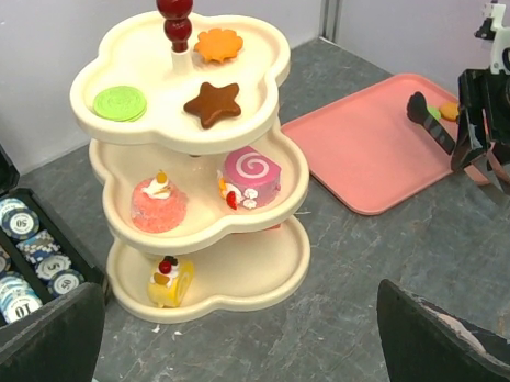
* **the green disc at 119,101 forward distance from tips along the gripper's axis:** 26.2 cm.
* **lateral correction for the green disc at 119,101:** Left.
